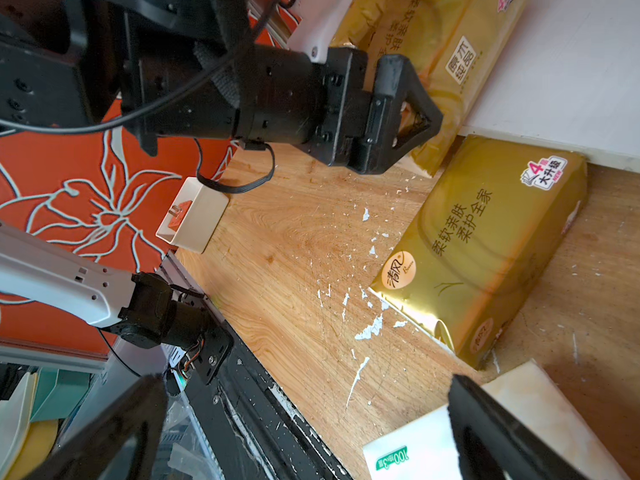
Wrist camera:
The scene depth at point (123, 406) is 76 millimeters.
The distance between the camera and point (344, 163) comes out to 189 millimeters.
Measured in 3D, the distance from point (141, 309) to point (344, 163) is 361 millimeters.
A string stretched from point (542, 270) to point (424, 19) would measure 205 millimeters.
Point (230, 339) and point (123, 406) are 382 millimeters apart.
Seen from the camera, point (424, 19) lies at a depth of 209 millimeters.
